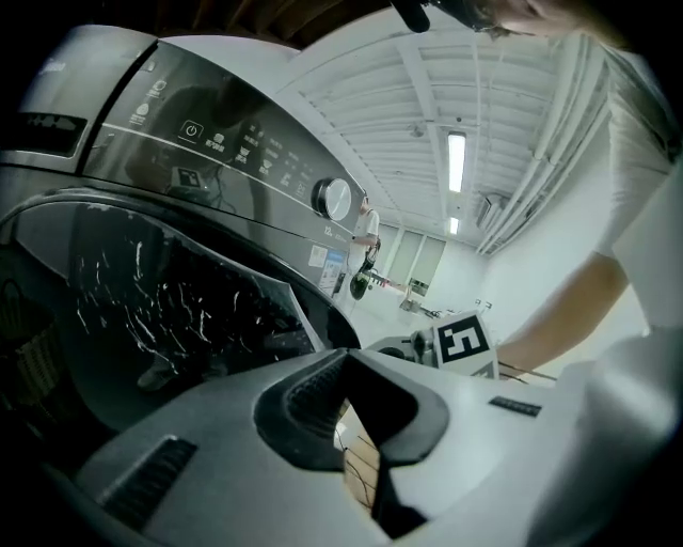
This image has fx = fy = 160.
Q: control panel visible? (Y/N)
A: Y.
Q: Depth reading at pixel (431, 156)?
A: 2.07 m.
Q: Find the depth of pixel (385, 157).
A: 2.63 m.
